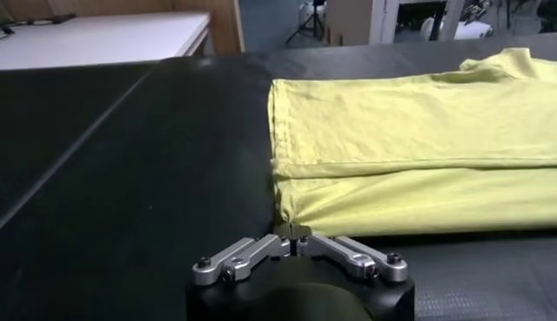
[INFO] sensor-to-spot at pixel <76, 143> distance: 15.4 inches
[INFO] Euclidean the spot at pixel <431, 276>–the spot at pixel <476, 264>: 1.5 inches
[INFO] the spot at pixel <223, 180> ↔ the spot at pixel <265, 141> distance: 3.2 inches
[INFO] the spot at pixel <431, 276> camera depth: 8.4 inches
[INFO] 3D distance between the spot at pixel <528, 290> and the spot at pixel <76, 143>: 20.0 inches
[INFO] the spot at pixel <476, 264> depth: 8.7 inches
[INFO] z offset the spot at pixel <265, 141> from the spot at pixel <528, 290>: 6.4 inches
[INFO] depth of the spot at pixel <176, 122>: 16.4 inches
